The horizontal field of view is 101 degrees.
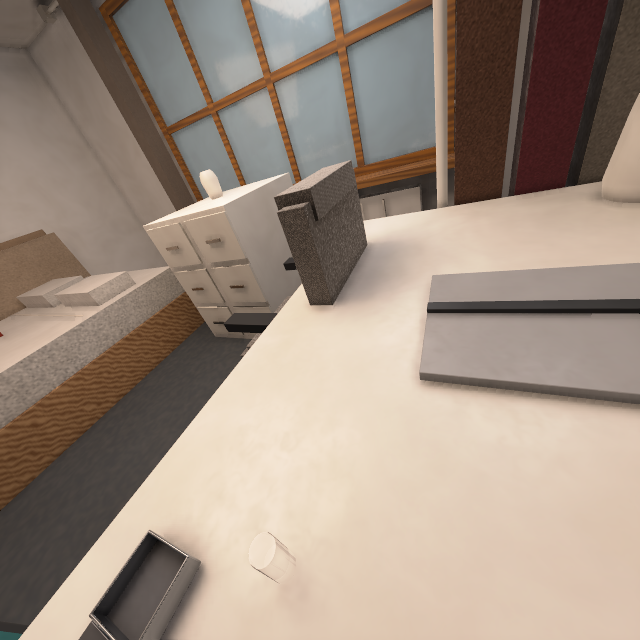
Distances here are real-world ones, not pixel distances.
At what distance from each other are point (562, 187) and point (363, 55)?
1.69 metres

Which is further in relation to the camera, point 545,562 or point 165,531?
point 165,531

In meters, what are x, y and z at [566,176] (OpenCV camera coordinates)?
(0.930, -0.542, 0.983)

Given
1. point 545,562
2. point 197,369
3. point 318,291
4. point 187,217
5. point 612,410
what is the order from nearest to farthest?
point 545,562 < point 612,410 < point 318,291 < point 187,217 < point 197,369

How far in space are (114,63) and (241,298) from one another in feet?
8.58

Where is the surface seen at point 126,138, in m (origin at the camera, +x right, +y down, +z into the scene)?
(-2.217, -2.079, 2.985)

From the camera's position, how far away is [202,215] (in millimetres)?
1516

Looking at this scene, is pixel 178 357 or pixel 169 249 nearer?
pixel 169 249

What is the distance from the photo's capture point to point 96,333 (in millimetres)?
1842

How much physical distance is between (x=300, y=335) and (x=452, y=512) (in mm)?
485

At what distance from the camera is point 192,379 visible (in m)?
1.92

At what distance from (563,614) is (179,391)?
6.664ft

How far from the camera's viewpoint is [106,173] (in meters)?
3.40

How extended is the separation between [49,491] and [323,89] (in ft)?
10.51

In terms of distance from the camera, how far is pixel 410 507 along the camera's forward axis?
34.0 cm

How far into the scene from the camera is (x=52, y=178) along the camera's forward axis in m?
2.94

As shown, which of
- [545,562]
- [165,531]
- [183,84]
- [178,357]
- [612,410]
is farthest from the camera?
[183,84]

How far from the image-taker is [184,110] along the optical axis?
2.52 metres

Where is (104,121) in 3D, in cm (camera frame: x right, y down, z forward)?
(-244.2, -224.9, 295.2)

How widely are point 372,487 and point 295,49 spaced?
275.4 cm

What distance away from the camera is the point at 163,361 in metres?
2.23

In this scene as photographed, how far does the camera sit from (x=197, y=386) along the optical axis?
72.30 inches
